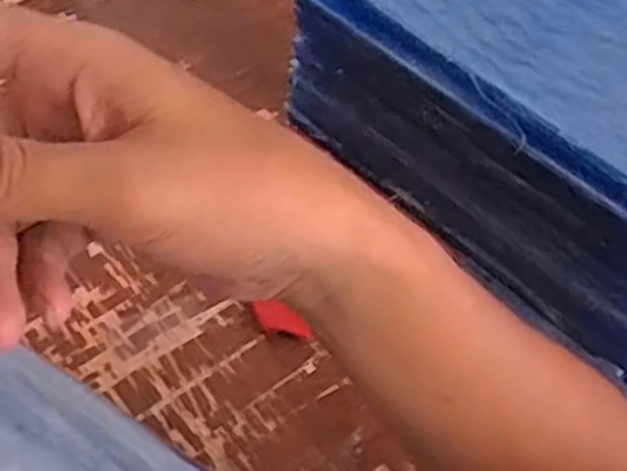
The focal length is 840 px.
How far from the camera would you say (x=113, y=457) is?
489 millimetres

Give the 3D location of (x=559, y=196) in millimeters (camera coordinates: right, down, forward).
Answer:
(146, -23, 493)

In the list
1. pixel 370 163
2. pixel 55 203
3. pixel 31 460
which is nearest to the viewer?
pixel 55 203

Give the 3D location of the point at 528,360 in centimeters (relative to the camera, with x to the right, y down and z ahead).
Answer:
(9.2, 5.3, 35.4)

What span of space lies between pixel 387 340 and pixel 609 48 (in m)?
0.30

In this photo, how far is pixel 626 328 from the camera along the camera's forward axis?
512 millimetres

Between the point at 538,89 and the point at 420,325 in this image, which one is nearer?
the point at 420,325

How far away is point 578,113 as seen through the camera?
0.48m

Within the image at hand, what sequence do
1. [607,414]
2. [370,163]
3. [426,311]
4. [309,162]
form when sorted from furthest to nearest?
[370,163] → [607,414] → [426,311] → [309,162]

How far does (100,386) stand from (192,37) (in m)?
0.35

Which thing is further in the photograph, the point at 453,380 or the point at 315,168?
the point at 453,380

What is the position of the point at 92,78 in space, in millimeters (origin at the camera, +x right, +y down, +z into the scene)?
(-65, -46, 257)

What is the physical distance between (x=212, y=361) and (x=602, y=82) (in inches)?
11.76

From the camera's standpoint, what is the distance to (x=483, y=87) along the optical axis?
50.4 centimetres

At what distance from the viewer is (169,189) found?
245 mm

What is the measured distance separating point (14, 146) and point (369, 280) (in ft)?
0.39

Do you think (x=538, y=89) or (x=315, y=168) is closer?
(x=315, y=168)

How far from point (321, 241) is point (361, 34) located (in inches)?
12.61

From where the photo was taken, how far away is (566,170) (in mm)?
478

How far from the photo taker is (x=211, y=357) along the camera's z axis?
1.813 feet

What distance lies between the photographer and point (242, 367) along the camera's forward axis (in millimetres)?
546

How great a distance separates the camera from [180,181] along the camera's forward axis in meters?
0.25

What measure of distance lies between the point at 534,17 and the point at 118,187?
37.7 cm
